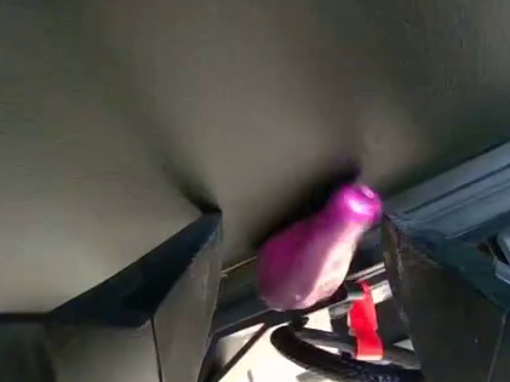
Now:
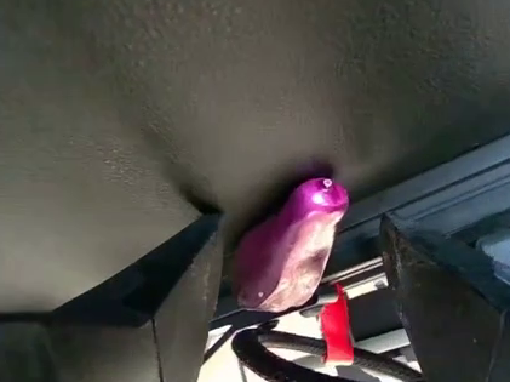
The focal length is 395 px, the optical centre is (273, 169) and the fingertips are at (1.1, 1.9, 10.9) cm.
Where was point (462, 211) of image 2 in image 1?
[482, 207]
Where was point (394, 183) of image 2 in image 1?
[417, 183]
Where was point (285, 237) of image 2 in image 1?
[320, 240]
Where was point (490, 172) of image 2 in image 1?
[509, 169]
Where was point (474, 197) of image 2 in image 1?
[493, 193]
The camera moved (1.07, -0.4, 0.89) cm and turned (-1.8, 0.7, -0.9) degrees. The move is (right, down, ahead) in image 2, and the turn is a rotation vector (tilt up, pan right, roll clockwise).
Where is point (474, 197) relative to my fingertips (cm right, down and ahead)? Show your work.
In image 1: (493, 193)
Lens distortion: small, but the point shifts too little to triangulate reliably
Estimated depth ≈ 11.6 cm
Right of the camera = (x - centre x) * depth / focal length = (474 - 273) * 11.6 / 395 = 5.9 cm
Down from the camera = (y - centre y) * depth / focal length = (197 - 169) * 11.6 / 395 = 0.8 cm
From the fingertips = (right, down, depth) - fingertips = (5.9, 0.8, 11.6) - (1.1, 1.9, 10.9) = (4.8, -1.1, 0.7) cm
Would closing now pinch that exact spot? maybe
